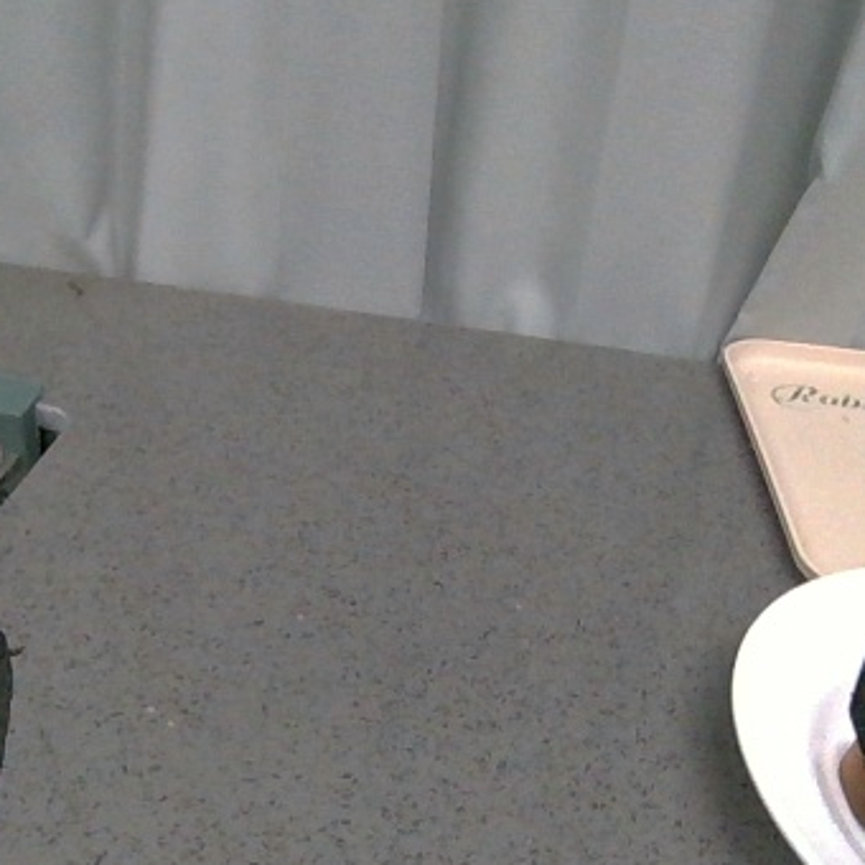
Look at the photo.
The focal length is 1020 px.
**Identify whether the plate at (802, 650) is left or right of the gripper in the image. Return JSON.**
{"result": "right"}

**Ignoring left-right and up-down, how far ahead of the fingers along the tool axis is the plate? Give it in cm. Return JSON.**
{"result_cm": 24}

